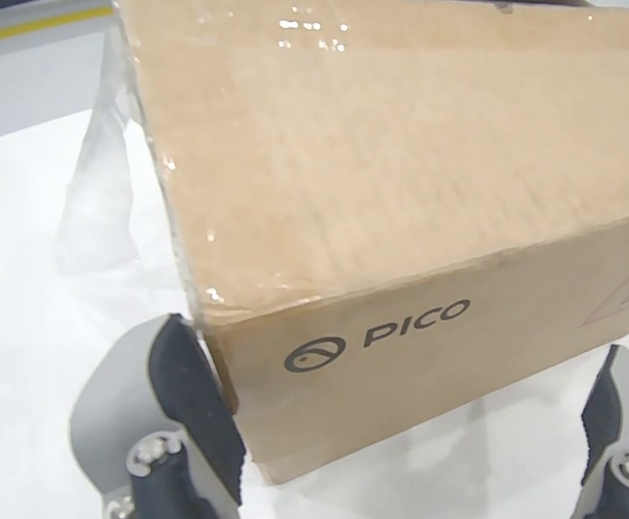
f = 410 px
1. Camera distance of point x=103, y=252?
13.1 in.
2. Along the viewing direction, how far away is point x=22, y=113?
62.5 in.
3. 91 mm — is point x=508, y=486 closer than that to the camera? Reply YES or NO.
NO.
